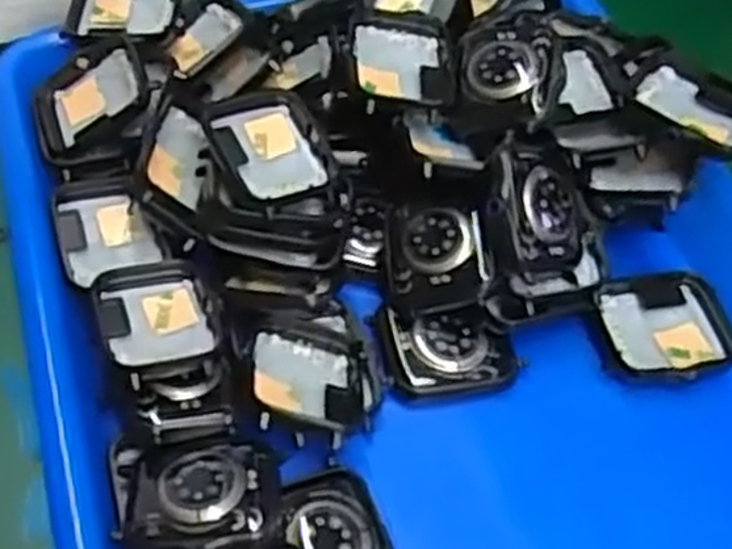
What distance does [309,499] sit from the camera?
30.1 centimetres

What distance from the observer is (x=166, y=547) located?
27.0 cm

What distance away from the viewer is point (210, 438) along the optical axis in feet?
0.97

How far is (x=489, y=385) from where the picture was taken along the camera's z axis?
333 mm

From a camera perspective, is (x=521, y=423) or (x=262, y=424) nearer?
(x=262, y=424)

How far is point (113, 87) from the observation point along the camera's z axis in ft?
1.16

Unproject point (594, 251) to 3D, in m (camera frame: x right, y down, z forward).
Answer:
(0.076, -0.009, 0.345)

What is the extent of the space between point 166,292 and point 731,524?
187mm

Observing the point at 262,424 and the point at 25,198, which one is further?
the point at 25,198

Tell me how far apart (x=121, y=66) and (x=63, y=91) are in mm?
26

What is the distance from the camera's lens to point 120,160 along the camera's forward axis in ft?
1.15

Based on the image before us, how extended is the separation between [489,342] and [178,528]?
12.0cm

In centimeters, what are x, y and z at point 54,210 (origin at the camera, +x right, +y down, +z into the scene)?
(-10.9, -2.2, 33.5)

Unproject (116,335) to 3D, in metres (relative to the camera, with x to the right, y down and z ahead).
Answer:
(-0.078, 0.019, 0.306)

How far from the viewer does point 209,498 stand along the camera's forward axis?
27.7cm

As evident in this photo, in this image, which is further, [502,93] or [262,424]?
[502,93]

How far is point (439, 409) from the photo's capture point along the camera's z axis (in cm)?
33.5

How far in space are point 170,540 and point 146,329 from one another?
0.229 feet

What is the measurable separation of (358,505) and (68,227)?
133mm

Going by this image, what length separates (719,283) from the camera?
369 millimetres

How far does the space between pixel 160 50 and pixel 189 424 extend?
0.14 metres
